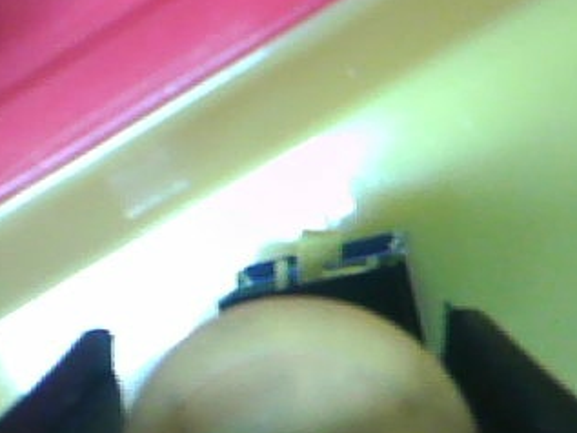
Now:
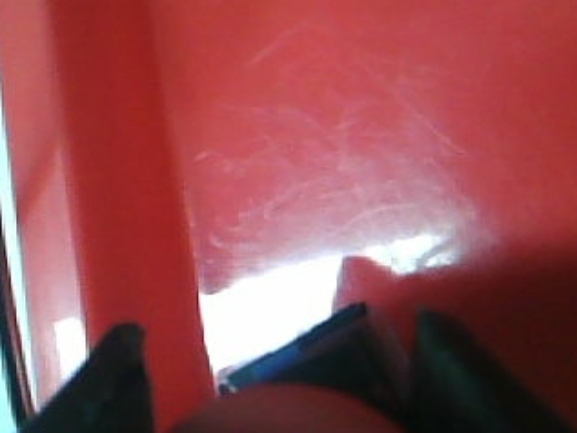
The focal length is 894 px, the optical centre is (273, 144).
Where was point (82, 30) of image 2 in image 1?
out of view
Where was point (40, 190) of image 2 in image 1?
out of view
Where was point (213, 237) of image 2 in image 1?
out of view
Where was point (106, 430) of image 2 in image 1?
on the gripper
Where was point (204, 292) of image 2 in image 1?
out of view
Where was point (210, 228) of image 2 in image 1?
out of view
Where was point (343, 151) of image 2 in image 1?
out of view
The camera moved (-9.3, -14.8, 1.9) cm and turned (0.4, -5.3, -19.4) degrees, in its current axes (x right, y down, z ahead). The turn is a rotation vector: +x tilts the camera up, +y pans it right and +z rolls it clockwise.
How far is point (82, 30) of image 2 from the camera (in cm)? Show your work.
In image 1: out of view, so can't triangulate
Depth by eye: about 18.5 cm
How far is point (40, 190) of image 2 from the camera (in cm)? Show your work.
In image 1: out of view, so can't triangulate
Depth by eye: about 17.4 cm
